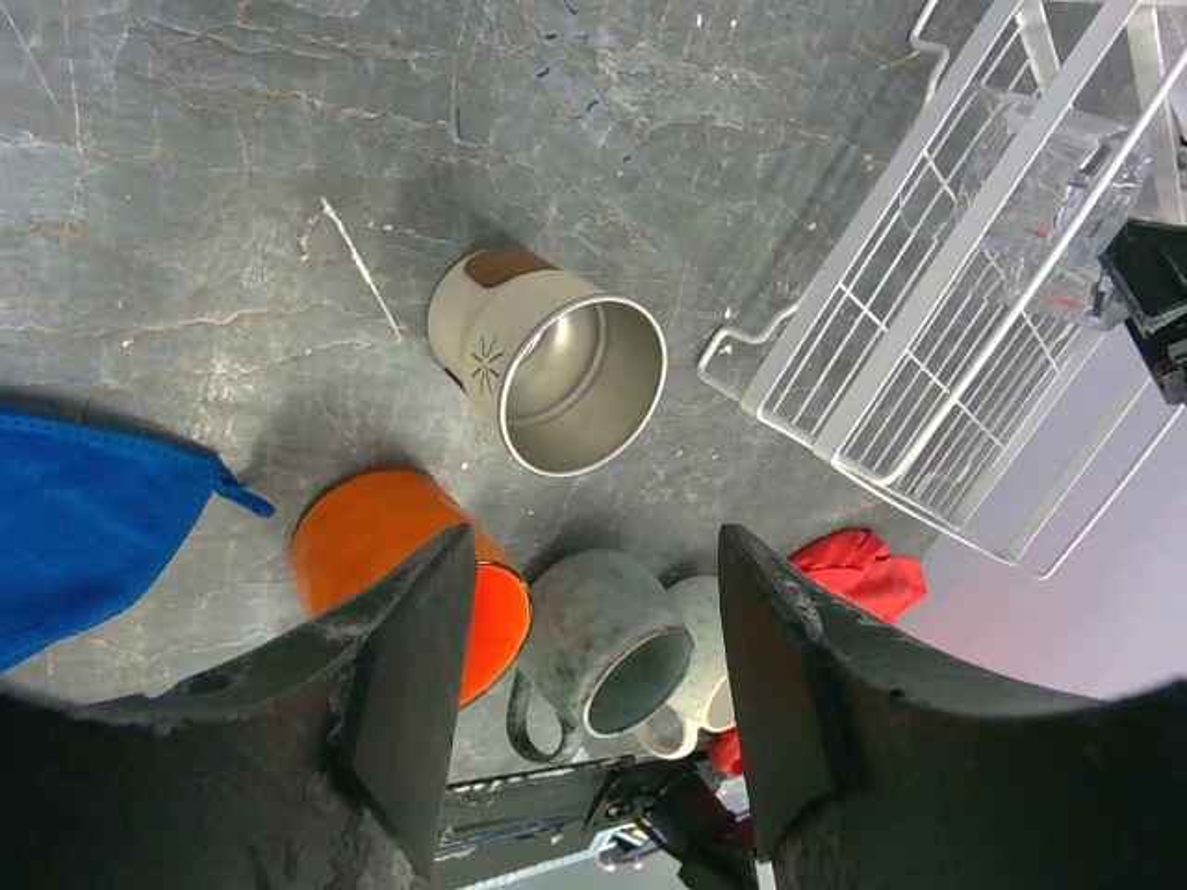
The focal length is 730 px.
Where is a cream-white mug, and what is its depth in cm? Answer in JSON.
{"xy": [559, 356], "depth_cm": 34.7}
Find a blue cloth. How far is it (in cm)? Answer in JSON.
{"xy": [101, 505], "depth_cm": 27.3}
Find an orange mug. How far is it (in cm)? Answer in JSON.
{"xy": [368, 523], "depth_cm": 30.6}
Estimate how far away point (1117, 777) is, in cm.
4.0
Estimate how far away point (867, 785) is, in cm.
6.7
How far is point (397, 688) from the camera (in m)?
0.090
